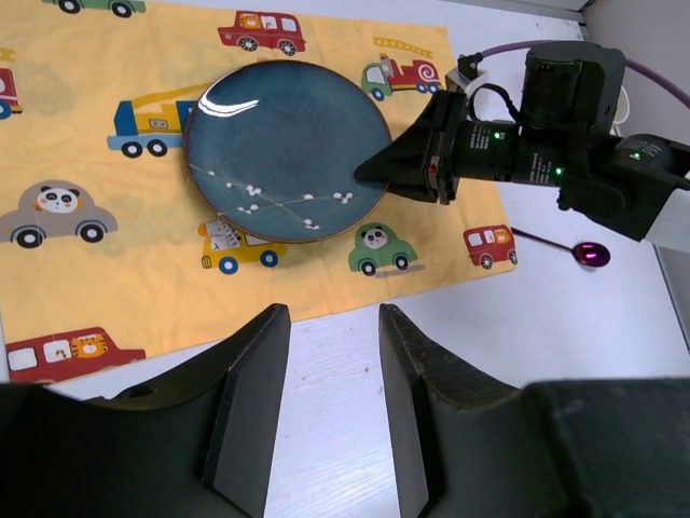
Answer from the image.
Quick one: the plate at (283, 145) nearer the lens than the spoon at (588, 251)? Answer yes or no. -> Yes
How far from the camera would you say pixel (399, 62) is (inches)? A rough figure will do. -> Roughly 22 inches
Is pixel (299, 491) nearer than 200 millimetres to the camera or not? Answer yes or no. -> No
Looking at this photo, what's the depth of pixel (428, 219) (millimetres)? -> Roughly 526 millimetres
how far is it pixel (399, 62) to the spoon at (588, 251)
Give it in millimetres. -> Roughly 383 millimetres
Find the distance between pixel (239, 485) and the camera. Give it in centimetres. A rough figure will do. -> Roughly 9 centimetres
